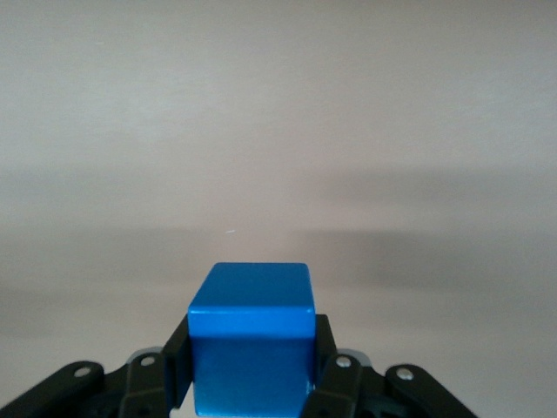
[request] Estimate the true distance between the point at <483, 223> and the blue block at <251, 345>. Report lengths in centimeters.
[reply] around 28.5 centimetres
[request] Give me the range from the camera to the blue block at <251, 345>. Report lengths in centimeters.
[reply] around 12.9 centimetres
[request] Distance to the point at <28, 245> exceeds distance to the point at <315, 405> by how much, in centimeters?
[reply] around 27.2 centimetres
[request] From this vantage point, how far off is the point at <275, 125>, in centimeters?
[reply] around 31.5 centimetres
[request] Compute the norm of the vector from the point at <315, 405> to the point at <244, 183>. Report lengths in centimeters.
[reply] around 25.8 centimetres
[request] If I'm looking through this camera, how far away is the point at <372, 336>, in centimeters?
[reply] around 35.5 centimetres
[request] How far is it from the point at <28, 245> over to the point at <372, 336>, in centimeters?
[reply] around 38.0 centimetres
